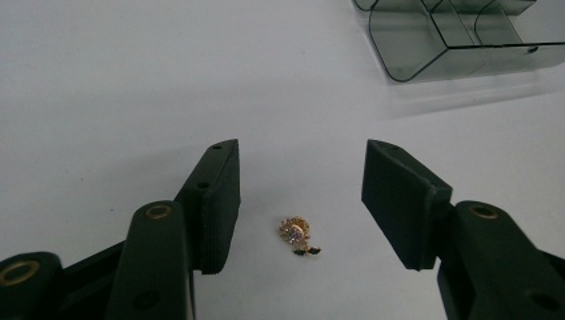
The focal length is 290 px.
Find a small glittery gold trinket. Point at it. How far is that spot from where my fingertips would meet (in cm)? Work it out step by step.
Where the fingertips would meet: at (308, 165), depth ≈ 11.2 cm
Small glittery gold trinket: at (293, 230), depth ≈ 13.6 cm
Forward = object depth − fingertip depth = 13.6 − 11.2 = 2.4 cm
Right of the fingertips ≈ -0.5 cm
Down from the fingertips ≈ 3.1 cm
Total distance = √(forward² + right² + down²) = √(2.4² + (-0.5)² + 3.1²) = 4.0 cm
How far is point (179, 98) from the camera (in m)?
0.15
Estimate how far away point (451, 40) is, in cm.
23.7
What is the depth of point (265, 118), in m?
0.16
